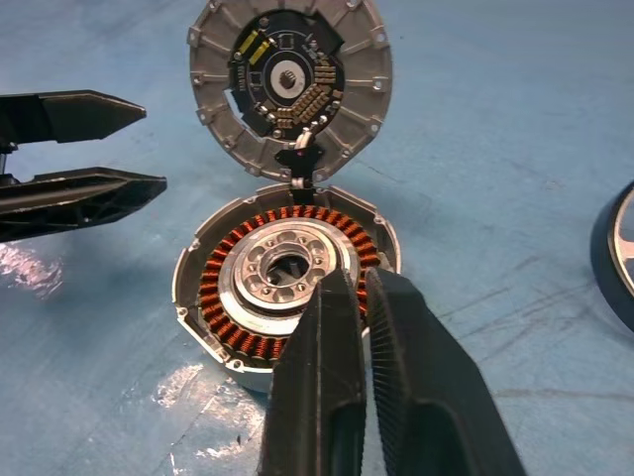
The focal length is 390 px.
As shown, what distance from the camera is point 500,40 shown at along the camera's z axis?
324 millimetres

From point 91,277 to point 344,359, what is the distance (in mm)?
198

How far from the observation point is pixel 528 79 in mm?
282

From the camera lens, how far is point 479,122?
25.8 cm

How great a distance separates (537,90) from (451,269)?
16.9 cm

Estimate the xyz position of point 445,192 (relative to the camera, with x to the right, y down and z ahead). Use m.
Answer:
(0.076, -0.026, 0.223)

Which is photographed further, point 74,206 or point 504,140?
point 504,140

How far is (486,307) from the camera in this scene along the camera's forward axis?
0.176 meters

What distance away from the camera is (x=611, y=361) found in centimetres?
15.5

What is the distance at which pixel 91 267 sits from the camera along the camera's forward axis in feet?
0.732

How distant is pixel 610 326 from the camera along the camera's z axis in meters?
0.164

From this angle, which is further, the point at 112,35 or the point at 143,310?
the point at 112,35

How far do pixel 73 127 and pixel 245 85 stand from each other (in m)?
0.111

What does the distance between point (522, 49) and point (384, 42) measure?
0.222m

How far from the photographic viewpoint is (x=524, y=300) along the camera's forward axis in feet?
0.578

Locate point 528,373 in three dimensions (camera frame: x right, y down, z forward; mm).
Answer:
(87, 54, 156)

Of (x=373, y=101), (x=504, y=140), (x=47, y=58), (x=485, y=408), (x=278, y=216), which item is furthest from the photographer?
(x=47, y=58)

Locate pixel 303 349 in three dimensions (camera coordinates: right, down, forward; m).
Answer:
(-0.001, 0.020, 0.071)

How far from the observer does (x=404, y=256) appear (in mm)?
200

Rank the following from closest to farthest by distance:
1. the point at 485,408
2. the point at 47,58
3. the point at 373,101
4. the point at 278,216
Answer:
the point at 485,408
the point at 373,101
the point at 278,216
the point at 47,58

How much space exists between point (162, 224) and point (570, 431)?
0.222 meters

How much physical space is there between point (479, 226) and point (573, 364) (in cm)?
7.7

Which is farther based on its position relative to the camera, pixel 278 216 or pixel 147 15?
pixel 147 15
